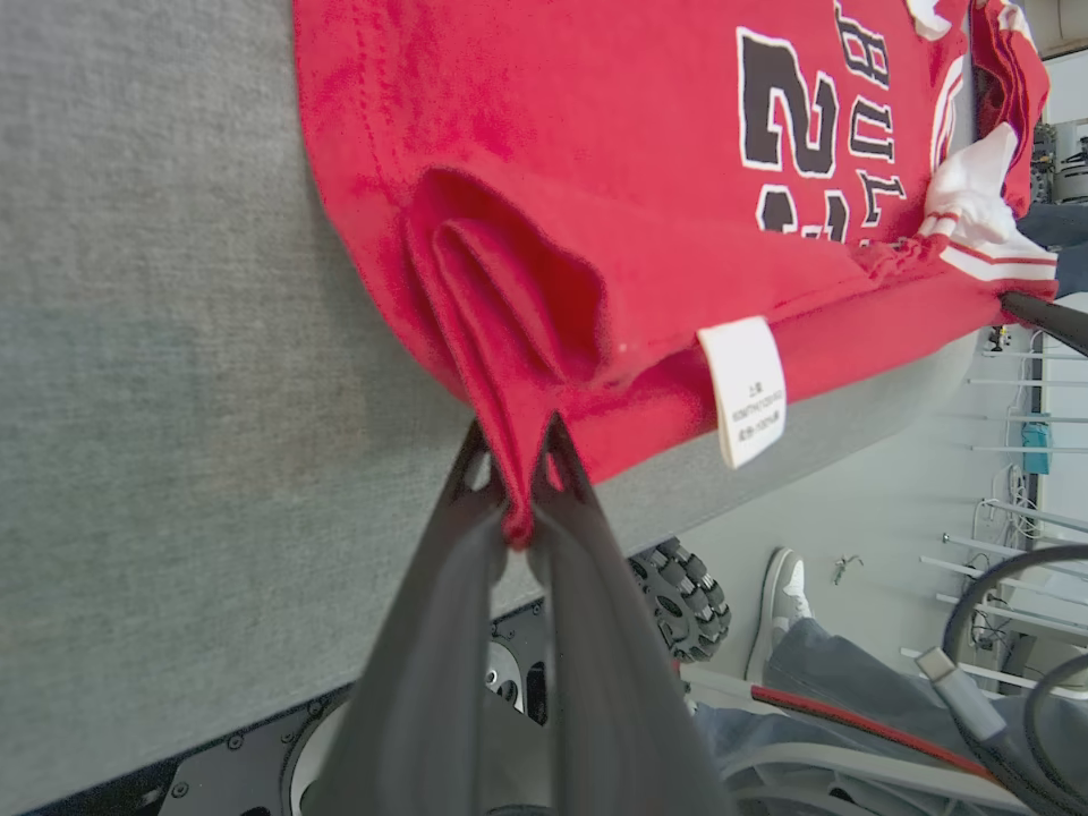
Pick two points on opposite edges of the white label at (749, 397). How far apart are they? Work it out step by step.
Real size ~ 3.0 cm
Endpoints: (734, 322), (760, 453)
Size in pixels = sqrt((760 - 734)**2 + (453 - 322)**2) = 134 px
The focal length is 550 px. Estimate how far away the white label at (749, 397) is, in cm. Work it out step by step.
Distance = focal length * real size / size in pixels = 550 * 3.0 / 134 = 12.3 cm
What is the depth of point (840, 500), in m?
1.238
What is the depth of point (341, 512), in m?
0.121
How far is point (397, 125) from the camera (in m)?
0.109
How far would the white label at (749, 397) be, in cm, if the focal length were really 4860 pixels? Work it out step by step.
Distance = focal length * real size / size in pixels = 4860 * 3.0 / 134 = 108.8 cm
